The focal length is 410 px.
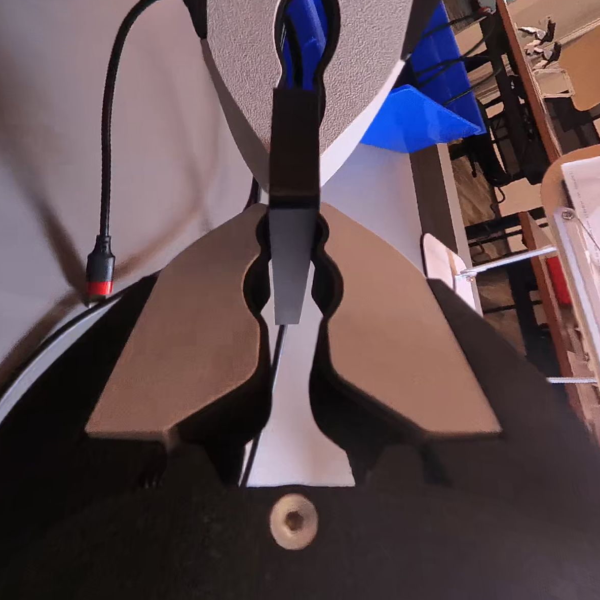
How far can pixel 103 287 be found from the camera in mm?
181

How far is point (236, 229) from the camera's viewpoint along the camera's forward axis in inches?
4.34

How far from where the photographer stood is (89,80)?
0.197 m

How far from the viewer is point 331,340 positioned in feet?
0.266

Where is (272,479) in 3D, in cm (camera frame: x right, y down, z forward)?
(-1.6, 9.9, 25.3)

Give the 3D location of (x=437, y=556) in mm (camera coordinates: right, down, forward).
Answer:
(16, 28, 52)

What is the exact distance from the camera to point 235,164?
0.903 feet

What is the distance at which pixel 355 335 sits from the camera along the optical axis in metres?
0.082

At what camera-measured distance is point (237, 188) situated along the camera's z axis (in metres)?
0.272

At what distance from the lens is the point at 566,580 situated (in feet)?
0.167

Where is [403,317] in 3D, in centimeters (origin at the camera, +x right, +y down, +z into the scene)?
(2.1, 0.3, 8.6)

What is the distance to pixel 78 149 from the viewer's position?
18.8cm

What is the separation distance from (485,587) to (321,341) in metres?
0.042
